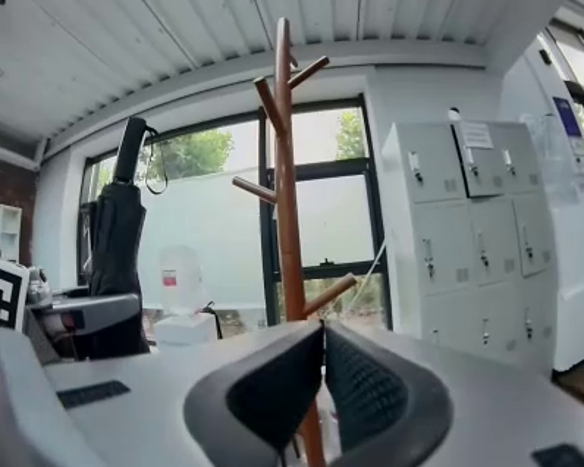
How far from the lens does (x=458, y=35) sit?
3.646ft

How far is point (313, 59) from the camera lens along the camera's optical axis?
1414 mm

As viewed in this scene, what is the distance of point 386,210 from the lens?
138.5 cm

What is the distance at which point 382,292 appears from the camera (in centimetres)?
165.2

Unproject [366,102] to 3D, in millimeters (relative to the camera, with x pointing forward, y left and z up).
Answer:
(1603, -606, 1114)

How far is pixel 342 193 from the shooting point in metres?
1.705

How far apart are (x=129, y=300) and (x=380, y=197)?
1.642 m

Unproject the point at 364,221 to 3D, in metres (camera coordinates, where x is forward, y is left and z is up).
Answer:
(1.670, -0.568, 0.093)

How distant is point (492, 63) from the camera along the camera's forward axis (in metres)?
1.109

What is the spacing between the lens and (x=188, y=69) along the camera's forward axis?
1.631 meters

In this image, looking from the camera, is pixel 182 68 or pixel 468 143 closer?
pixel 468 143

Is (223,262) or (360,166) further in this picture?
(223,262)

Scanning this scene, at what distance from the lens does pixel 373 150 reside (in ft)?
5.250

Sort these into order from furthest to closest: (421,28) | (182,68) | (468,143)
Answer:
(182,68), (421,28), (468,143)

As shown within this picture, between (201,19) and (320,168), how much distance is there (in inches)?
57.71

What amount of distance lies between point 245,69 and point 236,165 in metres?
0.813

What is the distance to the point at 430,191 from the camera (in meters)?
0.900

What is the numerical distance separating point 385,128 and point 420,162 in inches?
26.18

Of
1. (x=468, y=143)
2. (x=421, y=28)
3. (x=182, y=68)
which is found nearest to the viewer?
(x=468, y=143)

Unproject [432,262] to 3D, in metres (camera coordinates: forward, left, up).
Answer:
(0.892, -0.635, -0.146)

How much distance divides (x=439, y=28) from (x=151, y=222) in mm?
3143

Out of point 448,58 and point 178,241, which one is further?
point 178,241

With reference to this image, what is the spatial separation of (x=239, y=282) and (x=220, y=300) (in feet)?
0.805
